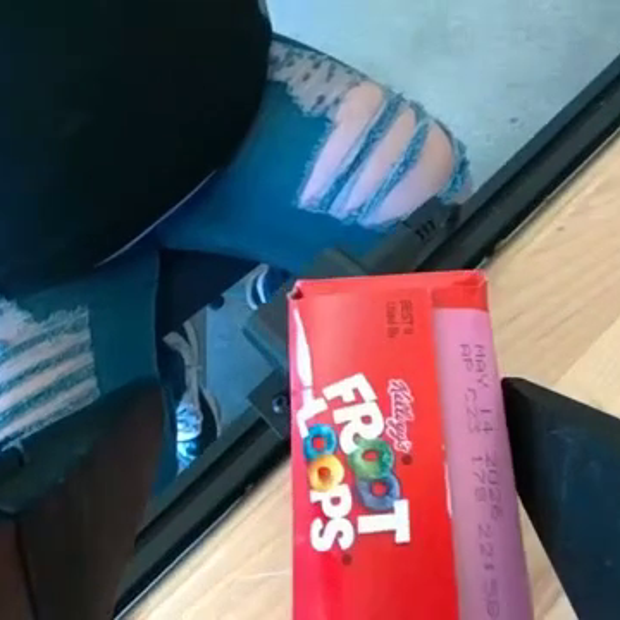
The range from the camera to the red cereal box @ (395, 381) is 9.7 centimetres.
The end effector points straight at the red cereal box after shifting 0.9 centimetres right and 0.9 centimetres up.
